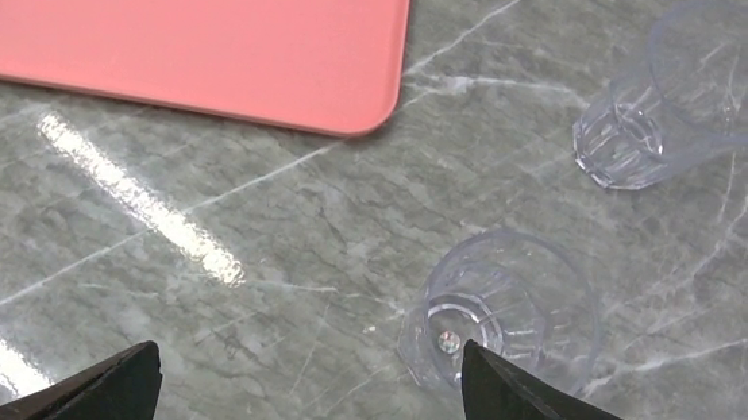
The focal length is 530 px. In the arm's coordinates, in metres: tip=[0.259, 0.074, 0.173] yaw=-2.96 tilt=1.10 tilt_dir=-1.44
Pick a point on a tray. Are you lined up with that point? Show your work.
Tray: at (296, 49)
Where the gripper would land, going straight down: (294, 383)
Offset right in the image ≈ -0.002 m
Offset up in the image ≈ 0.218 m
Image right, in the arm's axes = (cos(yaw), sin(yaw)) = (cos(-2.96), sin(-2.96)) = (-0.984, -0.181)
Image up, in the arm's axes = (-sin(yaw), cos(yaw)) = (0.181, -0.984)
Move = offset right × image right + offset up × image up = -0.002 × (-0.984, -0.181) + 0.218 × (0.181, -0.984) = (0.041, -0.214) m
Goal = tip + move = (0.259, 0.074) + (0.041, -0.214) = (0.300, -0.140) m
Length of the move = √(0.041² + (-0.214)²) = 0.218 m
Lined up (within 0.02 m)? 0.218 ≥ 0.02, so no
